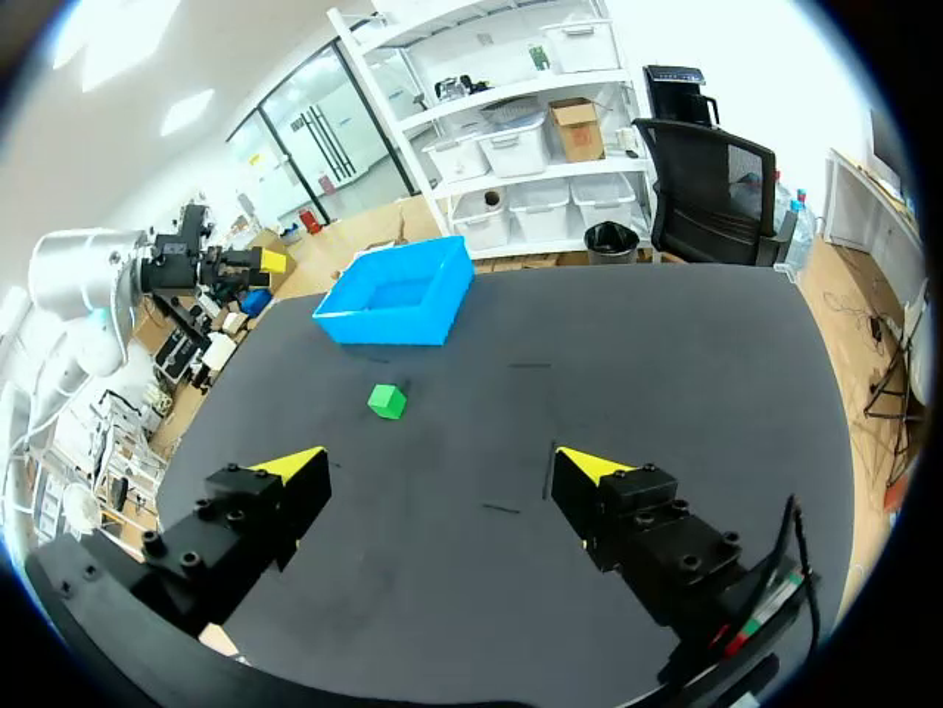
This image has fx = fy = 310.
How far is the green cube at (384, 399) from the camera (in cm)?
36.2
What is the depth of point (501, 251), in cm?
161.6
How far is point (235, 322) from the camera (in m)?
2.599
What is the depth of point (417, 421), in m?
0.349
